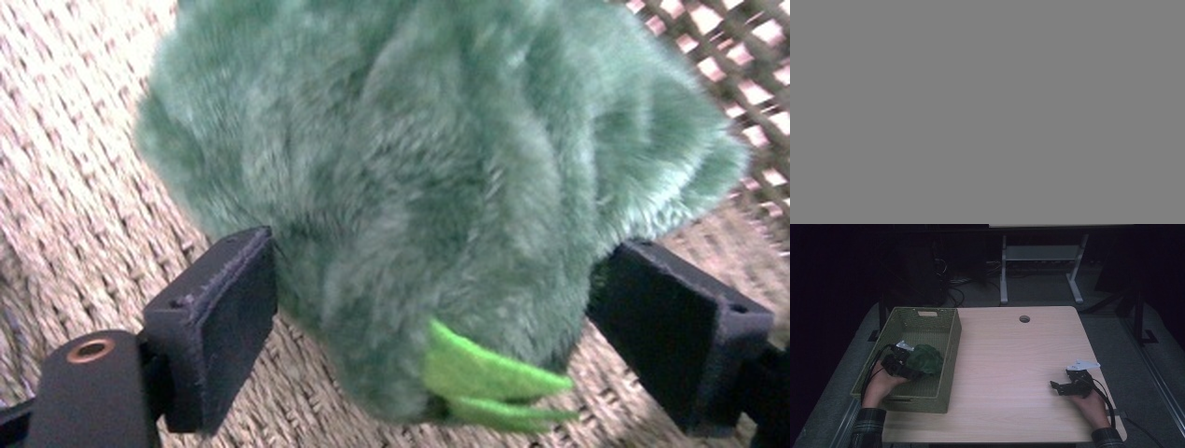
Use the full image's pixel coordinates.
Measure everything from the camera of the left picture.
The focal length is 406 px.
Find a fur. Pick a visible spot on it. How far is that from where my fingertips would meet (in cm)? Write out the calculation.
Where the fingertips would meet: at (429, 251), depth ≈ 11.4 cm
Fur: at (439, 177), depth ≈ 8.6 cm
Forward = object depth - fingertip depth = 8.6 - 11.4 = -2.8 cm
Right of the fingertips ≈ 0.0 cm
Down from the fingertips ≈ -1.7 cm
Distance = √(forward² + right² + down²) = √((-2.8)² + 0.0² + (-1.7)²) = 3.3 cm
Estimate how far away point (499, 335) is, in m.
0.083
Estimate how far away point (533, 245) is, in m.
0.082
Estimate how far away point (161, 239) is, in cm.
16.1
